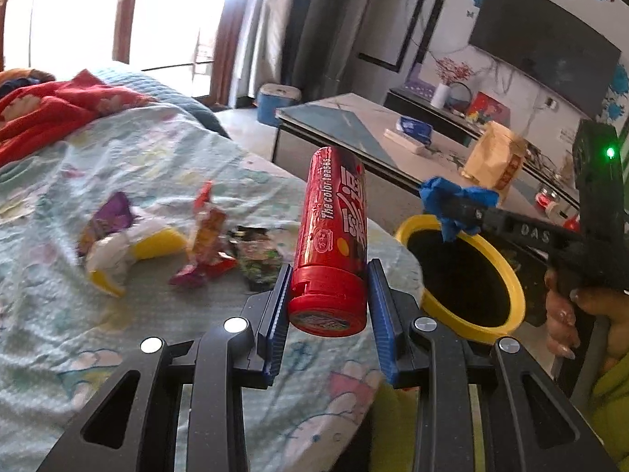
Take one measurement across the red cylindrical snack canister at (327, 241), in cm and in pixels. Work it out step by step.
Actual size ≈ 3.0 cm
Edges: (297, 240), (367, 243)
Size in the image = sqrt((367 - 297)^2 + (243 - 240)^2) = 70 px
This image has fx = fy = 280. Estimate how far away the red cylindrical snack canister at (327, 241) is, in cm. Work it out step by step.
Distance from the camera = focal length * actual size / size in the image = 280 * 3.0 / 70 = 12.0 cm
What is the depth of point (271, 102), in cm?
180.5
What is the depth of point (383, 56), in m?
2.276
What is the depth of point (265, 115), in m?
1.877
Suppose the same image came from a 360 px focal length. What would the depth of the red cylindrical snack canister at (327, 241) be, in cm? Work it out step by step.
Distance from the camera = focal length * actual size / size in the image = 360 * 3.0 / 70 = 15.4 cm
